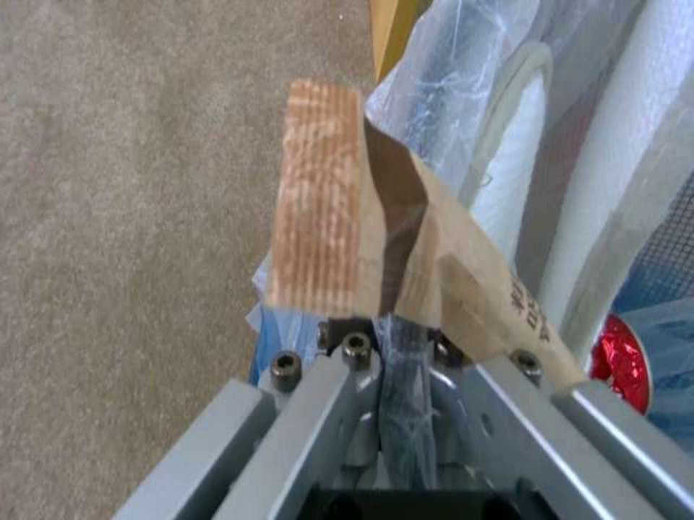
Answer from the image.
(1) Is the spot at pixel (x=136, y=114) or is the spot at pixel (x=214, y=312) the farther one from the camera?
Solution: The spot at pixel (x=136, y=114)
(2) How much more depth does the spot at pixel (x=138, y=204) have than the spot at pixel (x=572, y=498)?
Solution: 331 millimeters
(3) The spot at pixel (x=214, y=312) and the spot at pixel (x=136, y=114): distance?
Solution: 218 millimeters
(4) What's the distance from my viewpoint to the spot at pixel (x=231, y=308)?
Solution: 374 millimeters
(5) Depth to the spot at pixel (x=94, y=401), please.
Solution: 327 millimeters
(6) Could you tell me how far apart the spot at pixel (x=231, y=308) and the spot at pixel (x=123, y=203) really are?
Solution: 153 millimeters
